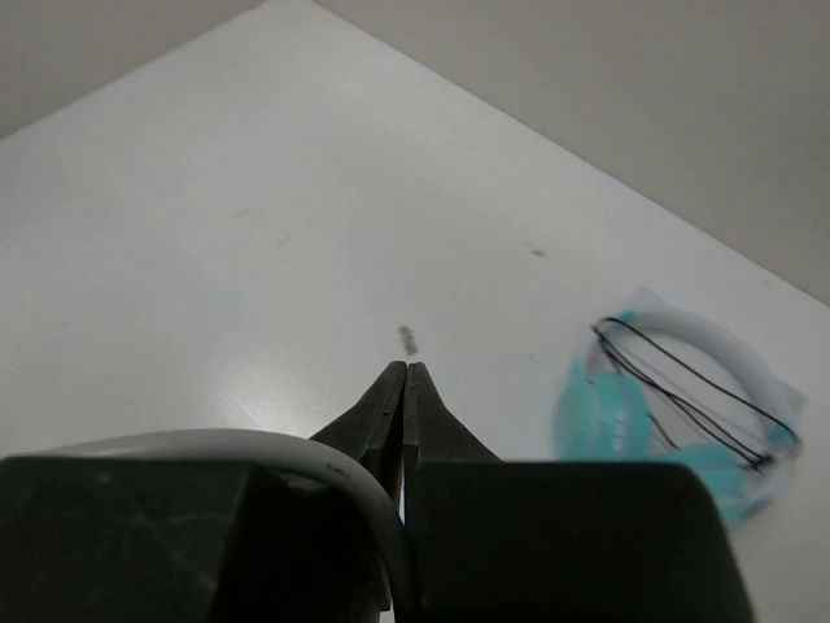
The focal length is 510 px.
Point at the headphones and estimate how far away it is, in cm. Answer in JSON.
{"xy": [603, 422], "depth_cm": 36.3}
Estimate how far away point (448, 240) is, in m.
0.533
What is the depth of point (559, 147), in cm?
60.3
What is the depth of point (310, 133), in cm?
61.1
